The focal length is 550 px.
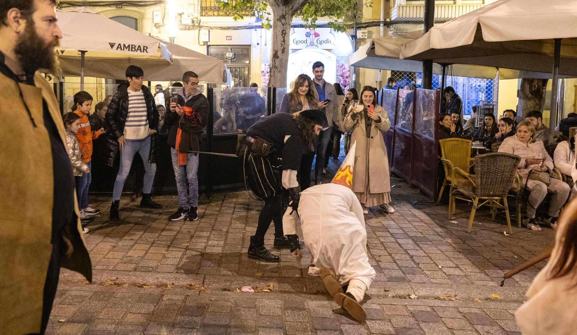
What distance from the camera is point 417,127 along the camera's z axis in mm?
10203

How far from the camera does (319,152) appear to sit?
986 cm

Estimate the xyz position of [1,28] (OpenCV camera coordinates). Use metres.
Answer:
(-1.14, -0.55, 2.18)

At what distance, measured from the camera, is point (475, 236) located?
709 centimetres

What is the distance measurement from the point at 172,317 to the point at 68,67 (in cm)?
891

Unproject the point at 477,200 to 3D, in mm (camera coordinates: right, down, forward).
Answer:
(2448, 430, 7137)

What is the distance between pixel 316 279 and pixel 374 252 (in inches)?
46.2

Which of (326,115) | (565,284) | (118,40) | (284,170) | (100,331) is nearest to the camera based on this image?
(565,284)

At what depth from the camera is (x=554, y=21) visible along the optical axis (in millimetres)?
6398

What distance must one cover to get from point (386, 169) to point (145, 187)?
3.60m

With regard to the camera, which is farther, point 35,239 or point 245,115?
point 245,115

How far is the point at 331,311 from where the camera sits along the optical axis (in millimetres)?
4566

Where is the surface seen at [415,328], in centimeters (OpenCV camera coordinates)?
(98, 125, 427)

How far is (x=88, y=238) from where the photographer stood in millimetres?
6555

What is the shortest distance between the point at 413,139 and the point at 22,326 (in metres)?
9.13

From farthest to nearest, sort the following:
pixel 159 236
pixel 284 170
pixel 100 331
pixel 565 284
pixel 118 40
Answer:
pixel 118 40, pixel 159 236, pixel 284 170, pixel 100 331, pixel 565 284

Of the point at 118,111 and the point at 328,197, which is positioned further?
the point at 118,111

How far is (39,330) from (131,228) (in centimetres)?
493

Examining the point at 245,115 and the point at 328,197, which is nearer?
the point at 328,197

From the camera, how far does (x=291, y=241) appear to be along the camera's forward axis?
18.0ft

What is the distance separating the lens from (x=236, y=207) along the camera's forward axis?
855 centimetres

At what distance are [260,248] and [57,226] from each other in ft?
12.1

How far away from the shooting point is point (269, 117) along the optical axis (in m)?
5.68
